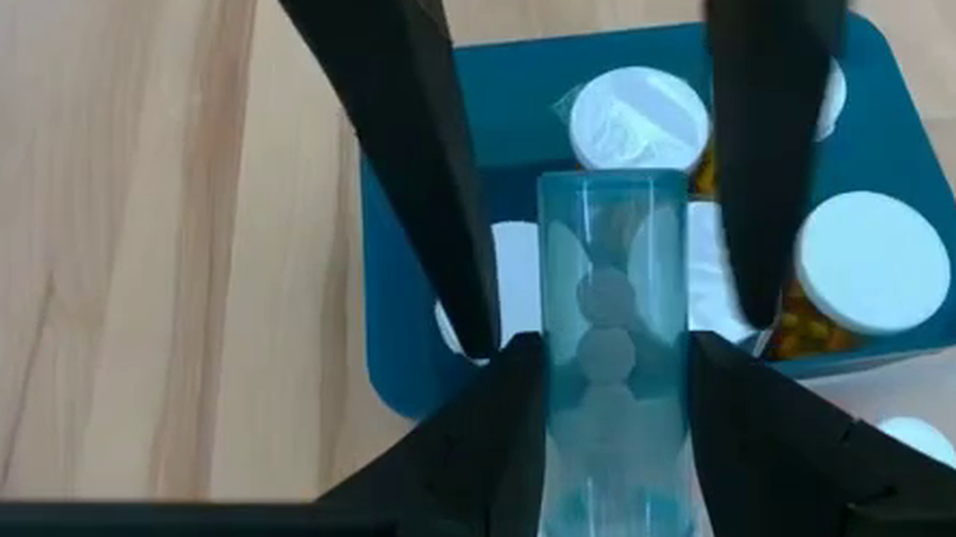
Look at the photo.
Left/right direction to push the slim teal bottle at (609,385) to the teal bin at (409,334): left.
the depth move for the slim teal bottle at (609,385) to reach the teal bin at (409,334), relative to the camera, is farther
